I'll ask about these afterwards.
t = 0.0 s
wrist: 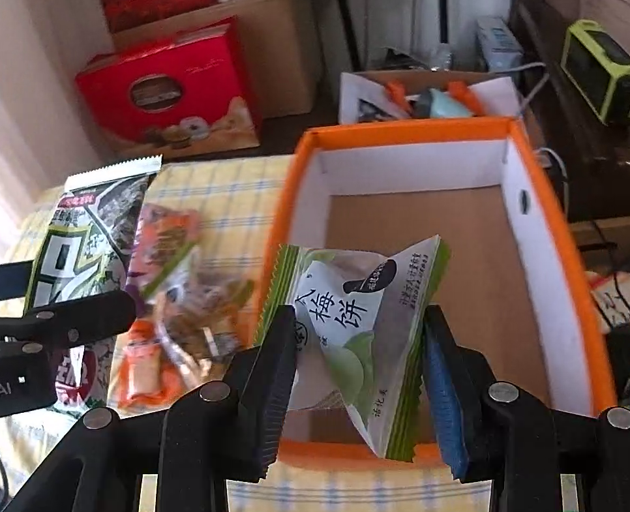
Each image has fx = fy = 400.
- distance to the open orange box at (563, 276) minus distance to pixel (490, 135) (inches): -3.4
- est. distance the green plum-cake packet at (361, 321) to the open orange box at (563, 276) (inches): 6.7
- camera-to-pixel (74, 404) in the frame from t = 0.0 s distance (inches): 5.5
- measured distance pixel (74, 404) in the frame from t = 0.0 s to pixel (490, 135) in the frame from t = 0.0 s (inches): 13.1
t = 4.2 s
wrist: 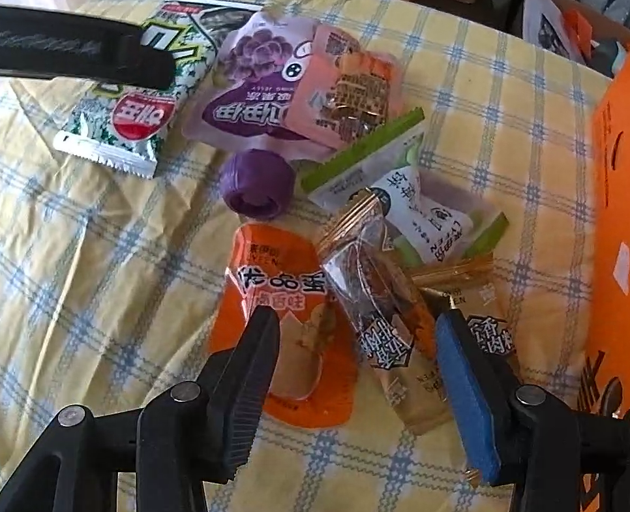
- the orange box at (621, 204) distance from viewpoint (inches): 5.3
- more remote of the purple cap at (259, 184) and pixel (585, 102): pixel (585, 102)
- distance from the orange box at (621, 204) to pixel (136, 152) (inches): 9.2
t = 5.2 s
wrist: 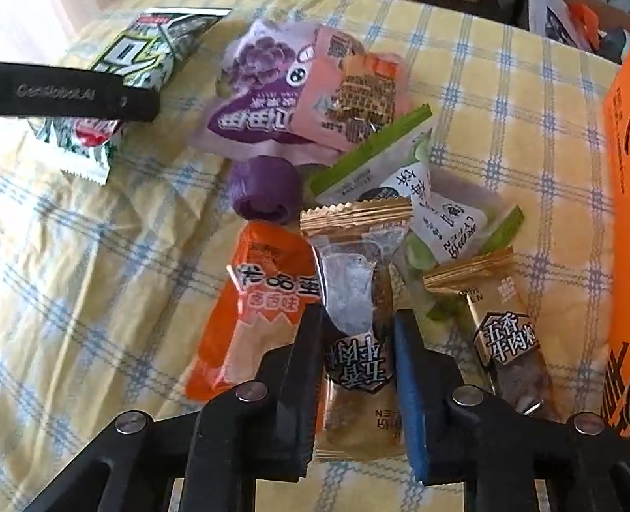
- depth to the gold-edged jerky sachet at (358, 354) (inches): 4.4
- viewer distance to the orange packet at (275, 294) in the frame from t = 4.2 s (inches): 6.0
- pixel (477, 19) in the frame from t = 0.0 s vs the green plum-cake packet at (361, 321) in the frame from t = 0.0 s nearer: green plum-cake packet at (361, 321) in the frame from t = 0.0 s
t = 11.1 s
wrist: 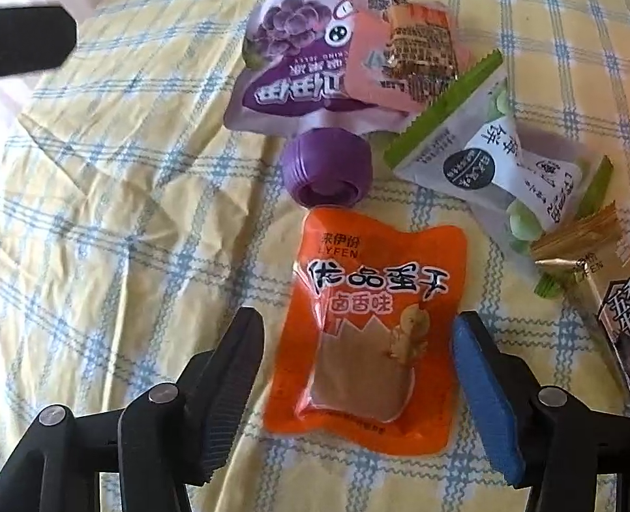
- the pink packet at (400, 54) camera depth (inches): 5.6
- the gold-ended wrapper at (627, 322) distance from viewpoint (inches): 3.6
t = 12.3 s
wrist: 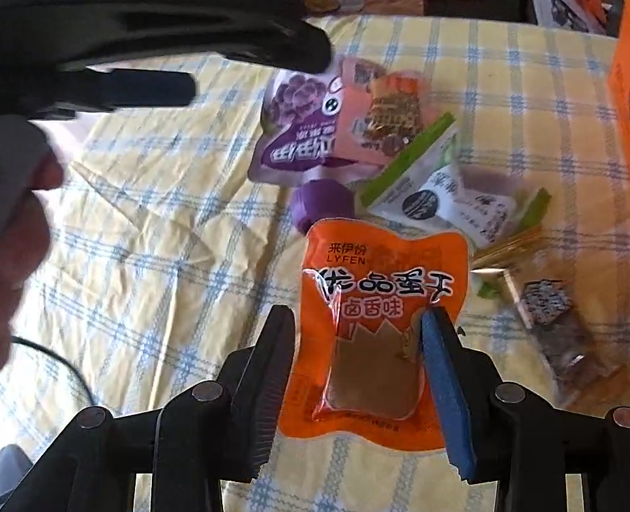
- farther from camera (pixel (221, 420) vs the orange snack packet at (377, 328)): orange snack packet at (377, 328)
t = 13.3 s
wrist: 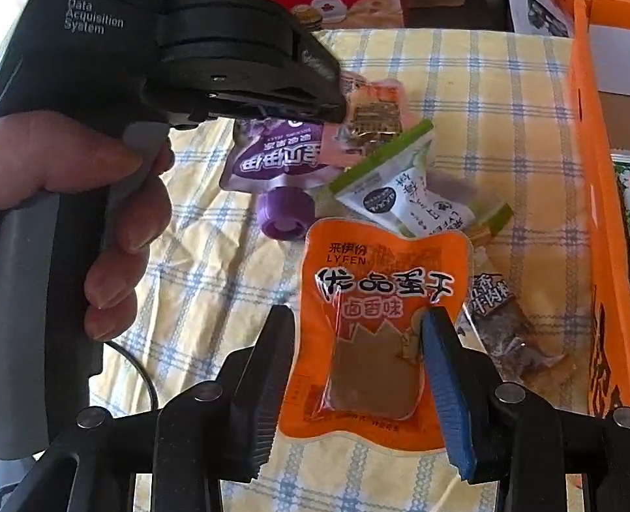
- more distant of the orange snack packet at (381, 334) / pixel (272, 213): pixel (272, 213)
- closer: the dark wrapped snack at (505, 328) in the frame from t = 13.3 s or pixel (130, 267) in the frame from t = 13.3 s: pixel (130, 267) in the frame from t = 13.3 s
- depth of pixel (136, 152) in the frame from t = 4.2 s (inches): 7.4
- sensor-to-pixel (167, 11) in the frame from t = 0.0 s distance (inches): 24.0
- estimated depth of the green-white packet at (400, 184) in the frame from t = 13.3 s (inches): 7.6
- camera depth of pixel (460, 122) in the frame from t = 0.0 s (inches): 11.5
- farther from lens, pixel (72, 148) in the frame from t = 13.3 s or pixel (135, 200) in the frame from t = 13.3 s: pixel (135, 200) in the frame from t = 13.3 s
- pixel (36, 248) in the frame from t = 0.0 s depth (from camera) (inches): 16.6
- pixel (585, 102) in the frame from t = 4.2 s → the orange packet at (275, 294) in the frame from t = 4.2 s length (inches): 9.0
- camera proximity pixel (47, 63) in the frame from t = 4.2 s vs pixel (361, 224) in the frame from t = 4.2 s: pixel (47, 63) in the frame from t = 4.2 s
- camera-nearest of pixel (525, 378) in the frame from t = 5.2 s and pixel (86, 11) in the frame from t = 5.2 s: pixel (525, 378) in the frame from t = 5.2 s
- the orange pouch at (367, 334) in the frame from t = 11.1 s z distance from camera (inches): 4.7
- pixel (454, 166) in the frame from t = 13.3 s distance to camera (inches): 8.5
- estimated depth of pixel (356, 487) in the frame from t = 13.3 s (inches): 6.2
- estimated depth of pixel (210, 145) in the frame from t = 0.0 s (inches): 29.0
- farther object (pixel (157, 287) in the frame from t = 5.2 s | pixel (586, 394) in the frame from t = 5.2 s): pixel (157, 287) in the frame from t = 5.2 s
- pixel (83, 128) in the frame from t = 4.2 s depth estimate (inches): 7.6
